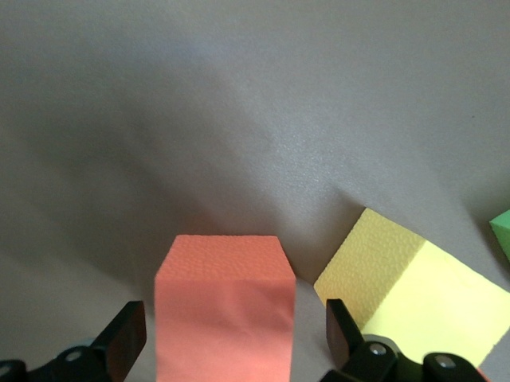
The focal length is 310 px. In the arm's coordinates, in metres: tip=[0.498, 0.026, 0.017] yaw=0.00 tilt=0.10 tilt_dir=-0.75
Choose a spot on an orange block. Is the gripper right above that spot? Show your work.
Orange block: pixel (225, 288)
Going straight down, the gripper lands at: (236, 304)
Offset right in the image ≈ -0.005 m
Offset up in the image ≈ 0.027 m
Image right, in the arm's axes = (cos(yaw), sin(yaw)) = (cos(0.00), sin(0.00)) = (1.000, 0.000)
Image up, in the arm's axes = (-sin(yaw), cos(yaw)) = (0.000, 1.000)
Move = offset right × image right + offset up × image up = -0.005 × (1.000, 0.000) + 0.027 × (0.000, 1.000) = (-0.005, 0.027) m
Goal = tip + move = (0.498, 0.026) + (-0.005, 0.027) = (0.493, 0.053) m
Distance to move = √((-0.005)² + 0.027²) = 0.027 m
Lined up (within 0.02 m)? 0.027 ≥ 0.02, so no
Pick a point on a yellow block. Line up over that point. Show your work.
Yellow block: pixel (406, 290)
Going straight down, the gripper lands at: (236, 304)
Offset right in the image ≈ 0.073 m
Offset up in the image ≈ 0.021 m
Image right, in the arm's axes = (cos(yaw), sin(yaw)) = (cos(0.00), sin(0.00)) = (1.000, 0.000)
Image up, in the arm's axes = (-sin(yaw), cos(yaw)) = (0.000, 1.000)
Move = offset right × image right + offset up × image up = 0.073 × (1.000, 0.000) + 0.021 × (0.000, 1.000) = (0.073, 0.021) m
Goal = tip + move = (0.498, 0.026) + (0.073, 0.021) = (0.571, 0.047) m
Distance to move = √(0.073² + 0.021²) = 0.076 m
Lined up before moving (within 0.02 m)? 0.076 ≥ 0.02, so no
